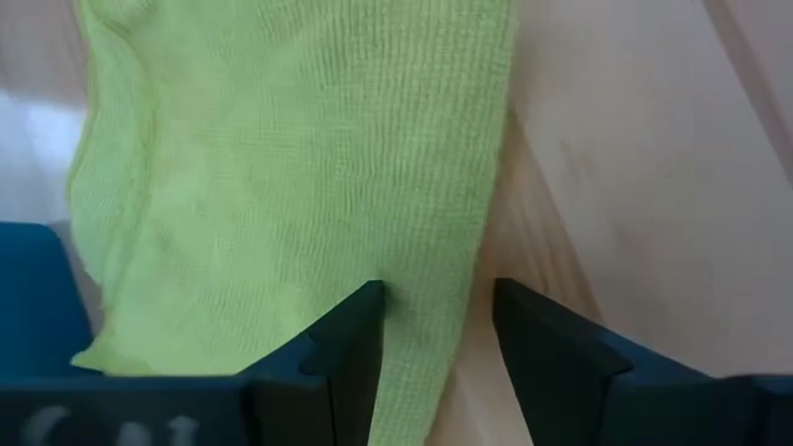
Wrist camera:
* **the cloth at [285, 166] lateral position vs fingertips:** Left: 1.8 in
